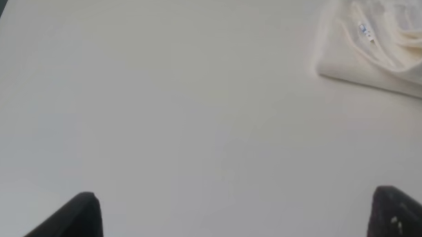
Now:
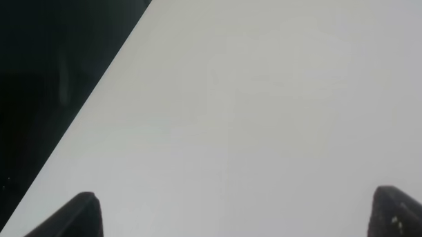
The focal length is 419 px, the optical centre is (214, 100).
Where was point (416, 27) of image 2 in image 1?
[260, 13]
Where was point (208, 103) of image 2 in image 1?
[80, 131]
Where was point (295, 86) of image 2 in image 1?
[165, 92]
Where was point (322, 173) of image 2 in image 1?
[208, 169]
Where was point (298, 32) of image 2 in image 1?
[156, 39]
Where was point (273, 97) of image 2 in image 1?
[146, 108]
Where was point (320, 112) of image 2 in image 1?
[194, 112]
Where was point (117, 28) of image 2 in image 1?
out of view
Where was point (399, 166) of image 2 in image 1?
[273, 143]
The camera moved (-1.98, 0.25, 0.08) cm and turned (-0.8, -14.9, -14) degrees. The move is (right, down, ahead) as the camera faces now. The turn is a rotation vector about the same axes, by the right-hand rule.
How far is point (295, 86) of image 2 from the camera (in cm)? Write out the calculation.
Match in image 1: (165, 92)
Lens distortion: small
Corrected for the turn = (165, 92) rotated by (0.8, 14.9, 14) degrees = (278, 88)
Parallax in x = 278 - 295 = -17 px
Pixels from centre = 278 - 214 = 64 px
Depth = (focal length * move right - pixels from centre * move ahead) / parallax = (419 * (-1.98) - 64 * 0.08) / (-17) = (-829.62 - 5.12) / (-17) = -834.74 / (-17) = 49.1 cm
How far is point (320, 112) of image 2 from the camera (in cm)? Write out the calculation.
Match in image 1: (194, 112)
Lens distortion: small
Corrected for the turn = (194, 112) rotated by (0.8, 14.9, 14) degrees = (302, 115)
Parallax in x = 302 - 320 = -18 px
Pixels from centre = 302 - 214 = 88 px
Depth = (focal length * move right - pixels from centre * move ahead) / parallax = (419 * (-1.98) - 88 * 0.08) / (-18) = (-829.62 - 7.04) / (-18) = -836.66 / (-18) = 46.5 cm
